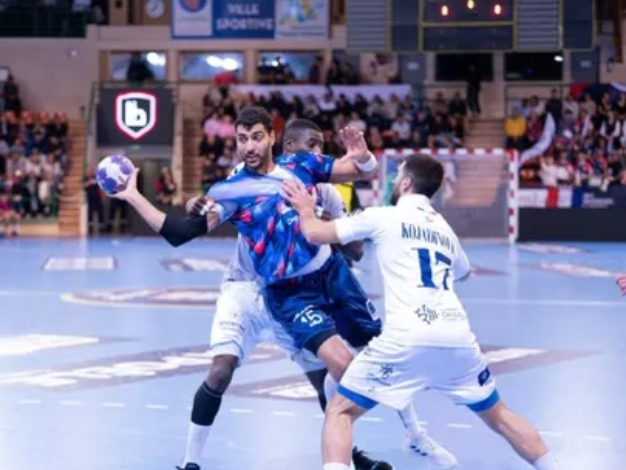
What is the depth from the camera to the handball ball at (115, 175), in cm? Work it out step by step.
Edge pixels: (112, 154), (112, 196)
Physical span across the line of sight ≈ 22.1 cm
Span in the image = 196 − 154 = 42 px
Focal length ≈ 1490 px
Depth = focal length × physical span / span in the image = 1490 × 22.1 / 42 = 784.0 cm
